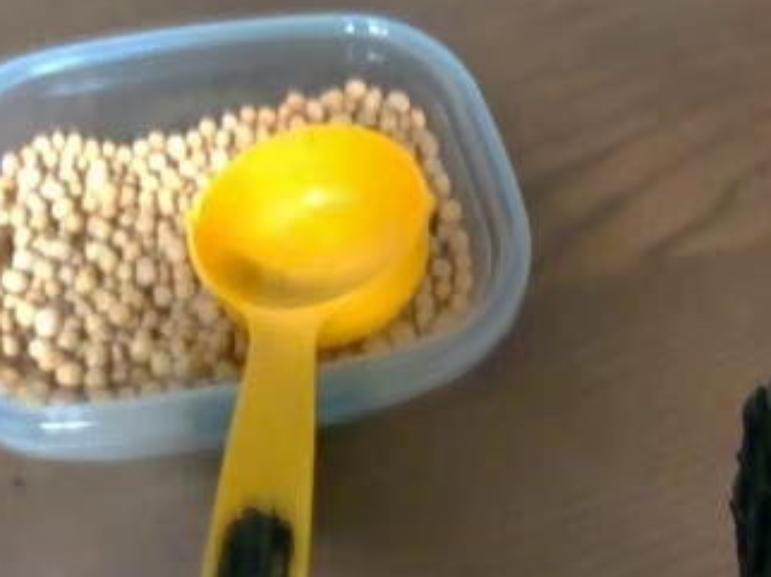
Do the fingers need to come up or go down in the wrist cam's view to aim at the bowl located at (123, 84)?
up

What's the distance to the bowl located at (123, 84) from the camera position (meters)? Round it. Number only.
0.24

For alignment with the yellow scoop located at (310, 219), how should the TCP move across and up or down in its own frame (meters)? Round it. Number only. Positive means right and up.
[-0.01, -0.02]

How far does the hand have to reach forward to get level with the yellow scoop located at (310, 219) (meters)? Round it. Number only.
0.14

